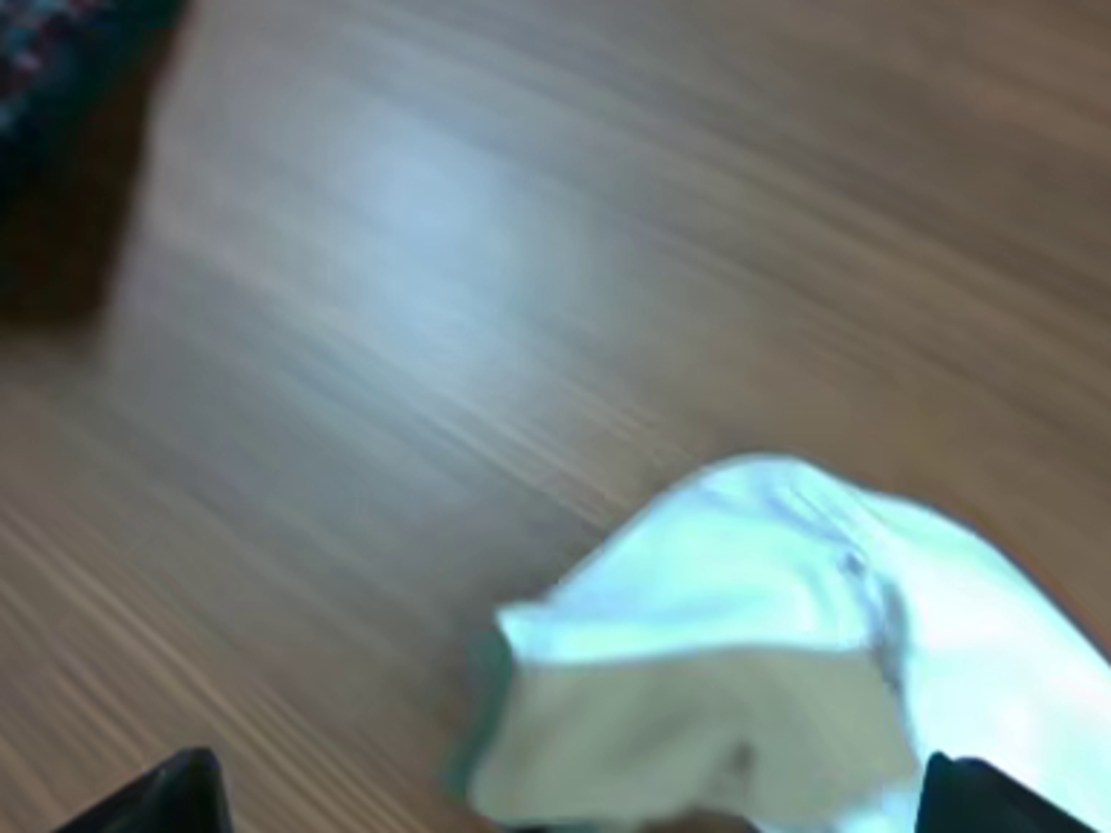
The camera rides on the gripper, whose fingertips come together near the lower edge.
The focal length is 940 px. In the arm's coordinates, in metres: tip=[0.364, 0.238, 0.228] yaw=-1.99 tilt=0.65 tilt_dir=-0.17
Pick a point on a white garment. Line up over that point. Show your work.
White garment: at (768, 556)
Where the gripper would land: (723, 686)
Offset right in the picture ≈ 0.016 m
Offset up in the picture ≈ 0.042 m
Picture right, in the arm's axes = (cos(yaw), sin(yaw)) = (cos(-1.99), sin(-1.99)) = (-0.407, -0.913)
Picture up, in the arm's axes = (-sin(yaw), cos(yaw)) = (0.913, -0.407)
Move = offset right × picture right + offset up × picture up = 0.016 × (-0.407, -0.913) + 0.042 × (0.913, -0.407) = (0.032, -0.032) m
New position = tip + move = (0.364, 0.238) + (0.032, -0.032) = (0.396, 0.206) m
Length of the move = √(0.032² + (-0.032)²) = 0.045 m
Lined up already (within 0.02 m)? 0.045 ≥ 0.02, so no
